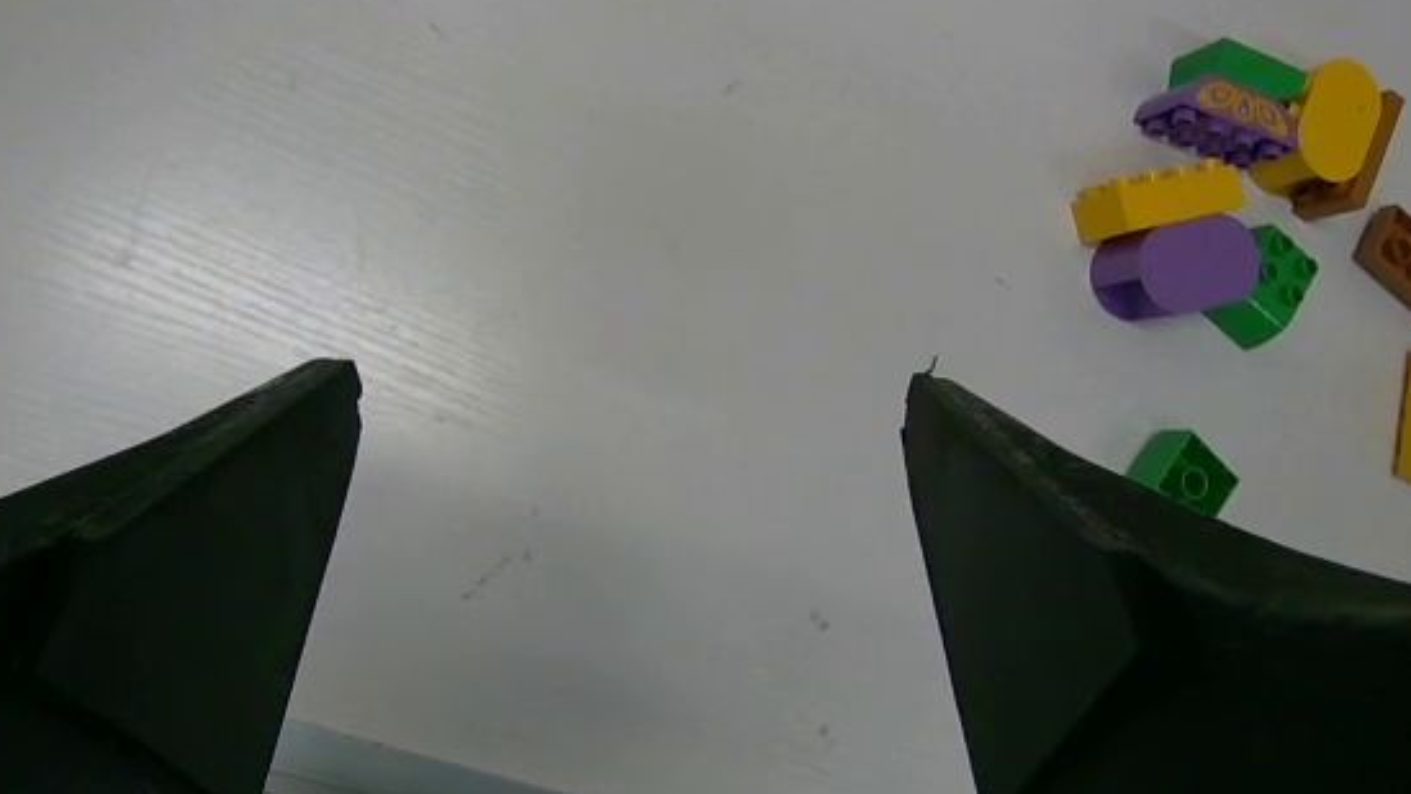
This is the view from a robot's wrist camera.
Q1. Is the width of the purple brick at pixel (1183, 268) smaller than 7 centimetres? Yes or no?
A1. Yes

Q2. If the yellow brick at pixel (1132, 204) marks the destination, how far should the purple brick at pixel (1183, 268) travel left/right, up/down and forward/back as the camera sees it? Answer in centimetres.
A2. Left by 2.2 centimetres, up by 2.7 centimetres and back by 0.2 centimetres

